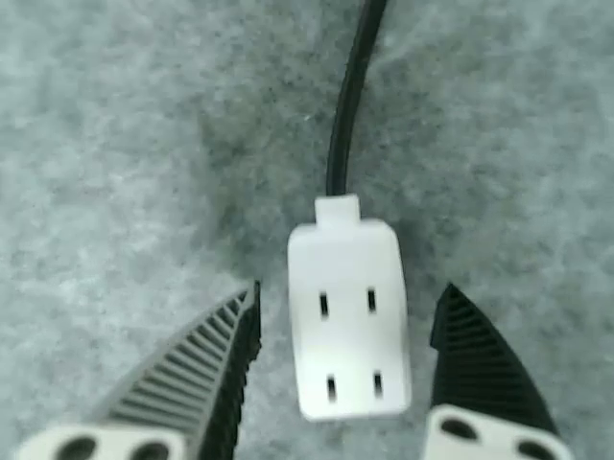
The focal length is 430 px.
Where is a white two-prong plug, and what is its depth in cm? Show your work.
Pixel: (346, 285)
Edge pixels: (338, 196), (357, 417)
Size in the image = sqrt((357 - 338)**2 + (417 - 196)**2) = 222 px
True size ~ 5.7 cm
Depth = focal length * true size / size in the image = 430 * 5.7 / 222 = 11.0 cm
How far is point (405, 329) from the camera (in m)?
0.108
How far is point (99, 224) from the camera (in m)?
0.127
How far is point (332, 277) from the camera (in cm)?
10.6
